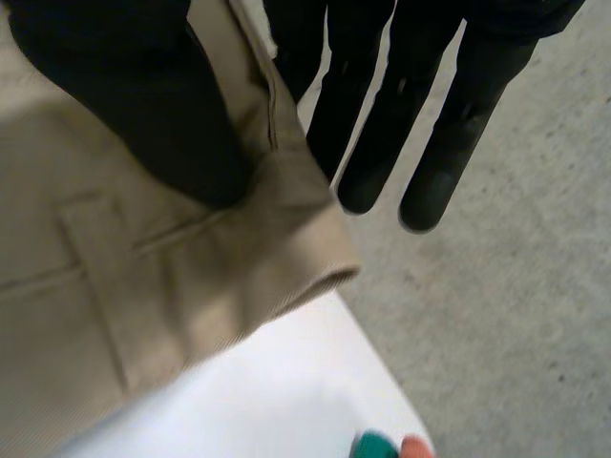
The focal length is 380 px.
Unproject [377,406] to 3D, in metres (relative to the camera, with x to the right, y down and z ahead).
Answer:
(0.093, 0.222, 0.460)

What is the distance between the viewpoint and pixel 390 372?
1.933 feet

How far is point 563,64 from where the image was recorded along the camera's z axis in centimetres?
48.3

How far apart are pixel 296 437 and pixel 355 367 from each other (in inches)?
8.15

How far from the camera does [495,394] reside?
555 mm

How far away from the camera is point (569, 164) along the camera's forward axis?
496 millimetres

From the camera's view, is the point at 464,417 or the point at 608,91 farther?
the point at 464,417

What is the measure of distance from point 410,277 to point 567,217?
0.736 feet

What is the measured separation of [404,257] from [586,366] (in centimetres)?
29.0

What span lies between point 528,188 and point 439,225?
0.126m

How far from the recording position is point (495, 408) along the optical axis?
0.557 metres

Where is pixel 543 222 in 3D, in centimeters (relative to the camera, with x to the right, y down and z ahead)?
(33.1, -0.4, 51.2)

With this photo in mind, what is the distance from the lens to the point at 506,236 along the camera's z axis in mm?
525

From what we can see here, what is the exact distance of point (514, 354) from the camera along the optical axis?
1.775ft

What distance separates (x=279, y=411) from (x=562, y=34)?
0.561m

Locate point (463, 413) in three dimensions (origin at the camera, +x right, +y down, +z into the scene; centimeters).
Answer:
(24.6, 28.7, 56.9)

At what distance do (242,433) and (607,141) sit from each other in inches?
21.76

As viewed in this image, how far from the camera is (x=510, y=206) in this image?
51.9 cm

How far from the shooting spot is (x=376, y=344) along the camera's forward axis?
59.0cm
